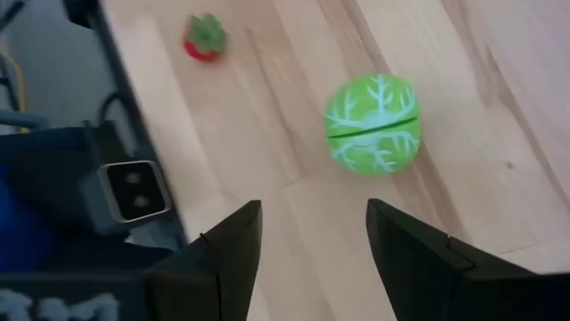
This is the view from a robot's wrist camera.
### Estimate where the bright green ball is relative to the camera in 3D, returning x, y, z in inches with axes x right, y down, z forward.
[1.6, -0.9, 5.3]

